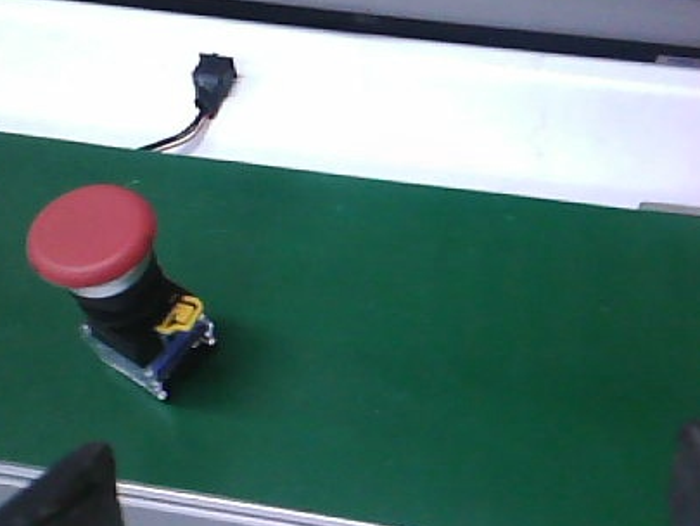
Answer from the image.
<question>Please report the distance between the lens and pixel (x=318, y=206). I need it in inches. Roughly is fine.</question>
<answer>~14 inches</answer>
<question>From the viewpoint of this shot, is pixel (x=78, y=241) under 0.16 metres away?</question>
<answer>no</answer>
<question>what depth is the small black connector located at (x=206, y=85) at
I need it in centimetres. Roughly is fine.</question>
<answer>~49 centimetres</answer>
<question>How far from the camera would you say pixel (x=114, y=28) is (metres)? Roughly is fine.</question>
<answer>~0.54 metres</answer>
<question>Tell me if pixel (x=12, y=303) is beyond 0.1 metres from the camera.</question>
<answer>yes</answer>
